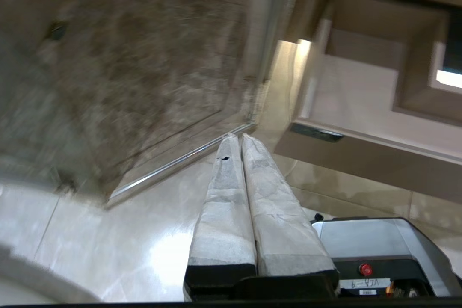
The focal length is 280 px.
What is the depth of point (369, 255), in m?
0.649
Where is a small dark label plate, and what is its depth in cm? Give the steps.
Position in the image: (316, 132)
Edge pixels: (289, 126), (340, 139)
Span in pixels = √((340 − 289)² + (139 − 126)²) = 53 px
Actual span ≈ 10.4 cm
Distance = focal length × actual span ÷ span in pixels = 280 × 10.4 ÷ 53 = 54.9 cm
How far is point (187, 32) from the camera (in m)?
1.097
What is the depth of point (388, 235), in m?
0.660
